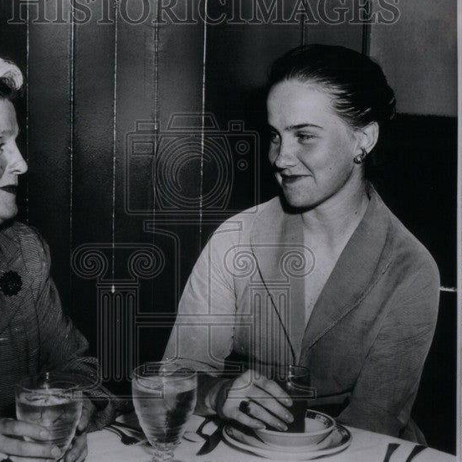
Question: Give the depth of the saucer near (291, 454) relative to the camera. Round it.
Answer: 1.4 m

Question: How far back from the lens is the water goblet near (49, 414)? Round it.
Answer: 1.4 m

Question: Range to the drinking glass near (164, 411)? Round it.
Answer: 1.3 m

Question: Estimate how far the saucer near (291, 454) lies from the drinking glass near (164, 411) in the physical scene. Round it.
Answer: 0.2 m

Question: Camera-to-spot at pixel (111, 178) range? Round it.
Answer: 1.4 m

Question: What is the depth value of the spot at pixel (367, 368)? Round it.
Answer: 1.4 m

